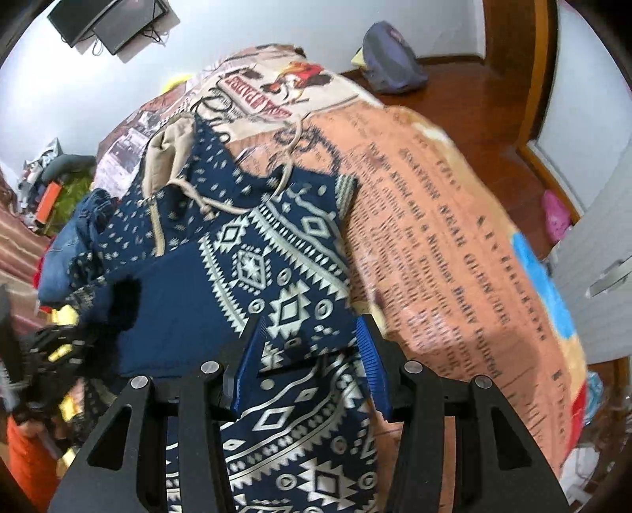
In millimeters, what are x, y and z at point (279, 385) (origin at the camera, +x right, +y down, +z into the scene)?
(-19, 81, 143)

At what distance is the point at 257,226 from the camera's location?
0.670 ft

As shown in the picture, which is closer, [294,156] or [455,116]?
[294,156]

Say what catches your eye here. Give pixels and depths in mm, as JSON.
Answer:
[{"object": "bed", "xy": [434, 205], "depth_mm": 172}]

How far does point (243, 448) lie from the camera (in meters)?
0.113

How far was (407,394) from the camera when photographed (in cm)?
6.6

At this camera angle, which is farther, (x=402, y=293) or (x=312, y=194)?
(x=312, y=194)

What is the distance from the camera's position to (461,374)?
0.115 m

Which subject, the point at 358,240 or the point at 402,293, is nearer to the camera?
the point at 402,293

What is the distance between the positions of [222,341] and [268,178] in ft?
0.553

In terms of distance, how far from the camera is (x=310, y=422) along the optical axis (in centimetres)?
12.6

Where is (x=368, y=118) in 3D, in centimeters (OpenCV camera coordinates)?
(7.0, -16.7, 24.3)

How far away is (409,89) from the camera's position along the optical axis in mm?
983

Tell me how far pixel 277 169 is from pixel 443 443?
0.254 m

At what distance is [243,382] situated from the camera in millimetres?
74

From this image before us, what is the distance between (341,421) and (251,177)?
0.248m

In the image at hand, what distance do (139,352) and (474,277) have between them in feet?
0.964

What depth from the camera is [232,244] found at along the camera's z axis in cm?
20.8
